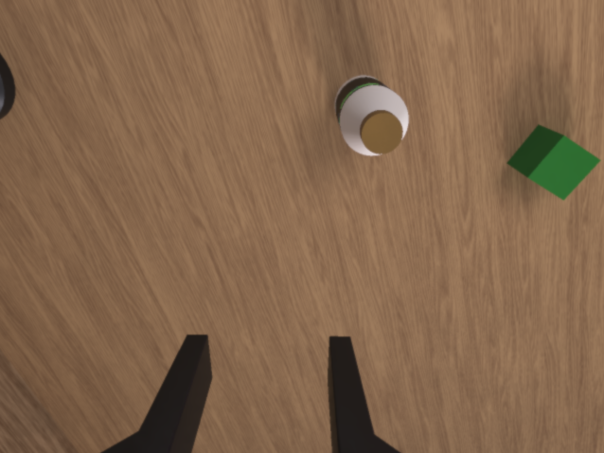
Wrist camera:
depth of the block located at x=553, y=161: 38.7 cm
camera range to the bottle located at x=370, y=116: 29.5 cm
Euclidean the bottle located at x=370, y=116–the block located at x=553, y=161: 21.0 cm
